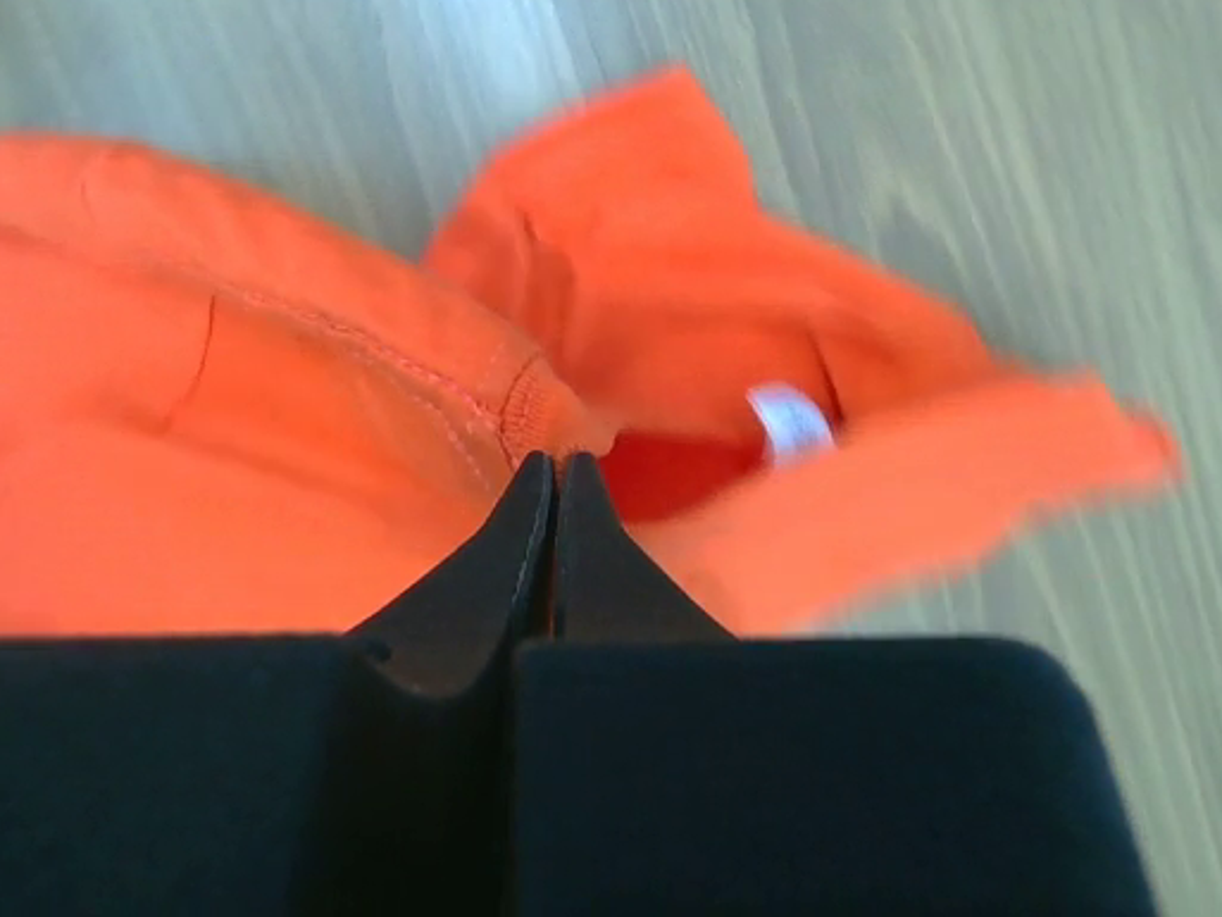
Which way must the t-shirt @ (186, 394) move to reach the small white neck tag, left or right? right
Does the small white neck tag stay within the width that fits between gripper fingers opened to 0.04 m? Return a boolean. True
